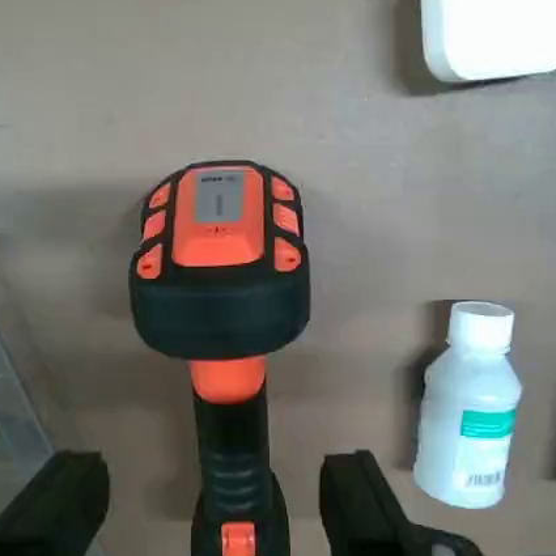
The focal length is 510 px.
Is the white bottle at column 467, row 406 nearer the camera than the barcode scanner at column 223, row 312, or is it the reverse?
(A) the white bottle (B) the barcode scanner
B
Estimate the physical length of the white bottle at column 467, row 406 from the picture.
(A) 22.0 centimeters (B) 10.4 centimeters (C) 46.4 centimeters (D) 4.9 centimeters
B
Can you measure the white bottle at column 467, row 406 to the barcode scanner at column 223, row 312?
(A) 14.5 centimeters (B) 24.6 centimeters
A
